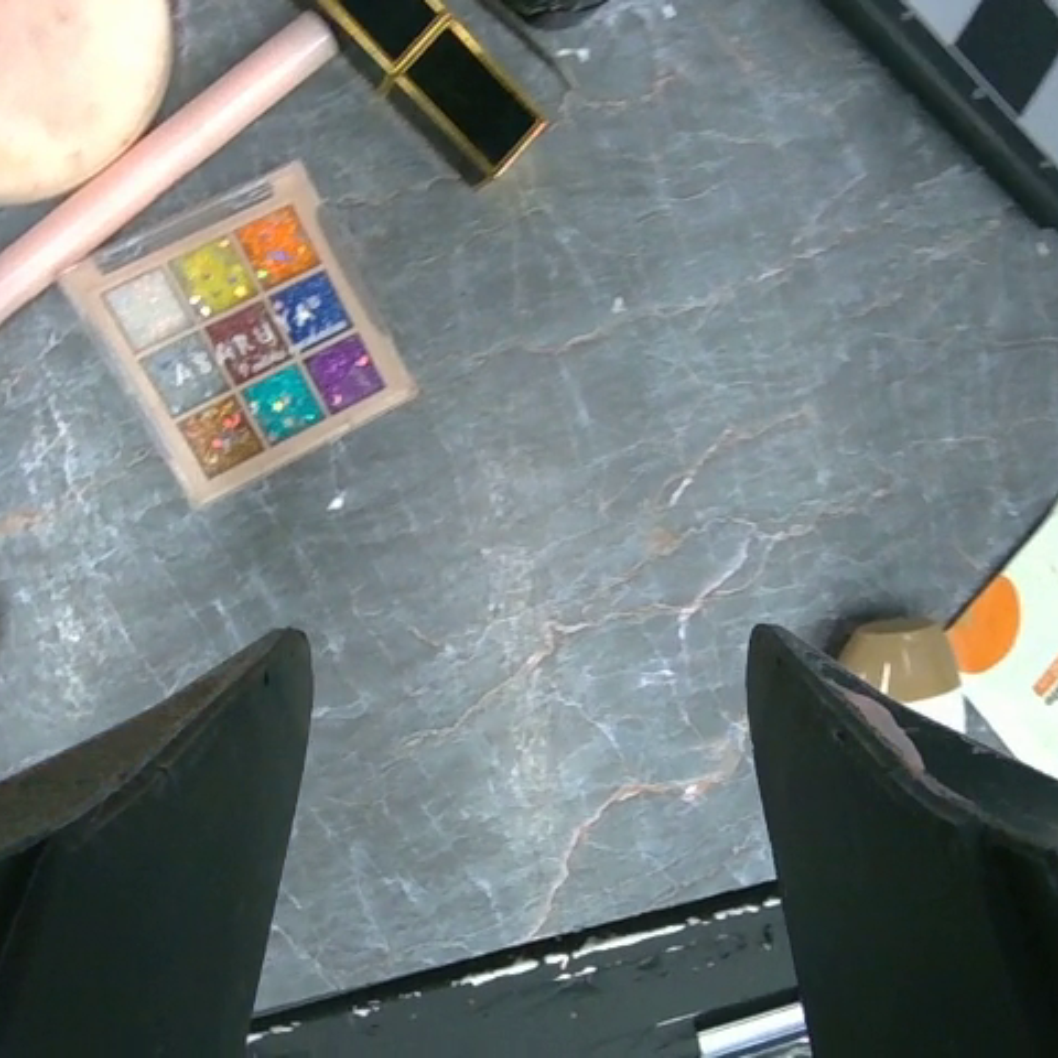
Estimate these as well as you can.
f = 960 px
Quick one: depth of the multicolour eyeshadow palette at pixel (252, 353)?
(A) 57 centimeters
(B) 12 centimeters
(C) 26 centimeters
(C) 26 centimeters
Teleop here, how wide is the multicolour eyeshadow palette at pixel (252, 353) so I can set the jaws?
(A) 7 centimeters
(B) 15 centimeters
(A) 7 centimeters
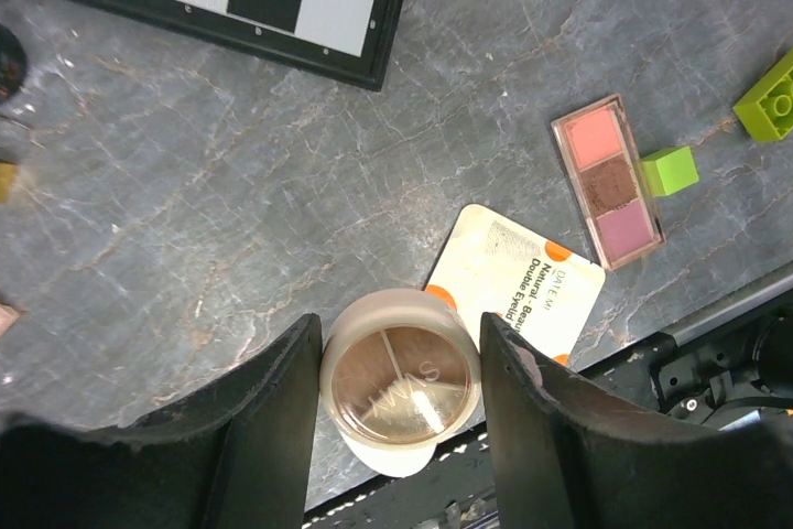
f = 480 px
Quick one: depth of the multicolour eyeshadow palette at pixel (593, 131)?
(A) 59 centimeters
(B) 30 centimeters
(B) 30 centimeters
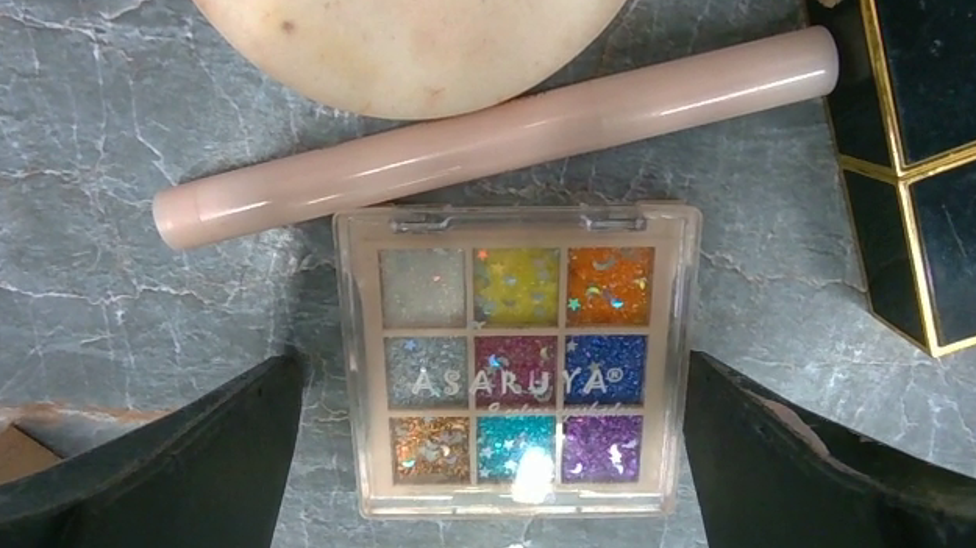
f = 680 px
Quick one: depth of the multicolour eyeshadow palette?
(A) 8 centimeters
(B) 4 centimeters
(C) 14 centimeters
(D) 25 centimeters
(C) 14 centimeters
